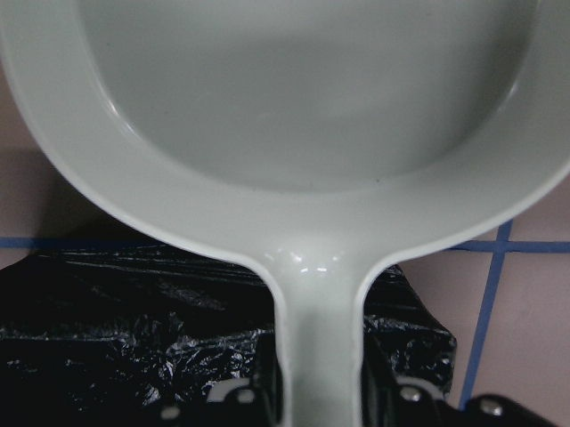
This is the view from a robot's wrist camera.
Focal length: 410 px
the surface at x=421, y=121 camera distance = 8 inches.
farther one between the surface at x=458, y=211 and the surface at x=215, y=34 = The surface at x=215, y=34.
point-to-point distance the surface at x=181, y=41–the surface at x=421, y=121 = 5 inches.
straight-line distance the surface at x=458, y=211 to the surface at x=215, y=34 = 5 inches.
camera-to-surface at x=181, y=41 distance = 8 inches.
the surface at x=230, y=353 distance from viewpoint = 9 inches.
